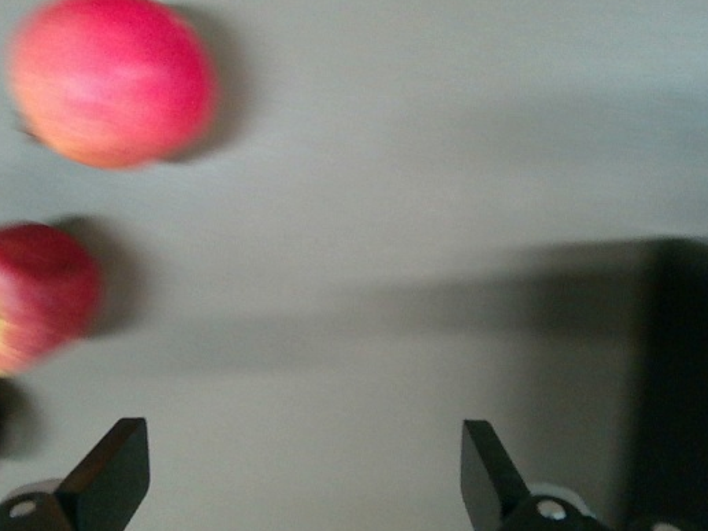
What distance separates the small red apple seen at (8, 292) from the camera? Tell me briefly. -> Somewhere near 229 mm.
how far is the small red apple seen at (8, 292) off the gripper centerline, left or right? Tell me briefly. -> 132 mm left or so.
